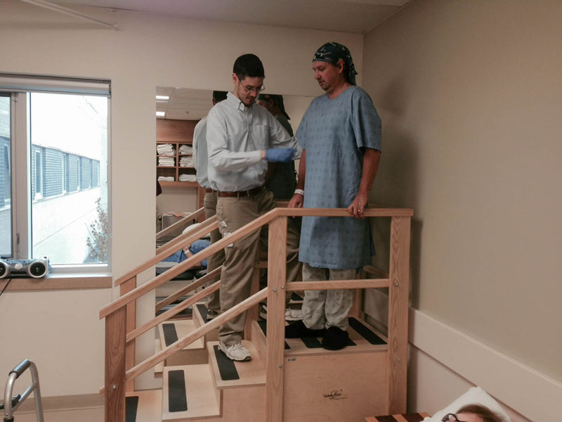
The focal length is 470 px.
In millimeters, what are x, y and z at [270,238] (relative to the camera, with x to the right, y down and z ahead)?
(-51, 131, 2221)

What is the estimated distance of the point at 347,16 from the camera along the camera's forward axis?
9.46ft

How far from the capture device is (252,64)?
254 centimetres

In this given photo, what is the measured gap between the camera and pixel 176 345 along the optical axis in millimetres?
2207

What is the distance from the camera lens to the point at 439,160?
2.33 metres

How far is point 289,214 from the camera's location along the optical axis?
222 centimetres

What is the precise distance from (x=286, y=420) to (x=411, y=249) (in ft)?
3.60

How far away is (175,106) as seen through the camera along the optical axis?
9.67 ft

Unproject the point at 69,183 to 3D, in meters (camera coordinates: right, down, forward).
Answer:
(-1.42, -0.19, 3.17)

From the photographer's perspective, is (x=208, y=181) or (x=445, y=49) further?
(x=208, y=181)

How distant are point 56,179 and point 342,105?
6.52 ft

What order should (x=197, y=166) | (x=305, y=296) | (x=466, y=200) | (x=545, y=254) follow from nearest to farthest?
(x=545, y=254) < (x=466, y=200) < (x=305, y=296) < (x=197, y=166)

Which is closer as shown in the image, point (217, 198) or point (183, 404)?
point (183, 404)

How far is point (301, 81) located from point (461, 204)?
1465mm

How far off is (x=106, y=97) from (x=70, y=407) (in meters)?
2.03

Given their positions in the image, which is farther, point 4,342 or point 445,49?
point 4,342

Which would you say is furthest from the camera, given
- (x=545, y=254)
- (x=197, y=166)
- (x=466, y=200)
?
(x=197, y=166)

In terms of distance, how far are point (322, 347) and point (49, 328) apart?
1.76 meters

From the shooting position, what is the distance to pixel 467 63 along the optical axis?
2.12 meters

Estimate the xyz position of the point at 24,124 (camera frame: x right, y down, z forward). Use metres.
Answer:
(-1.64, -0.55, 3.01)

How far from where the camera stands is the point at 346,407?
2.38 metres

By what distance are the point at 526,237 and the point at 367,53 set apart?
1.83m

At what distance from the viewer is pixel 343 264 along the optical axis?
2.42 meters
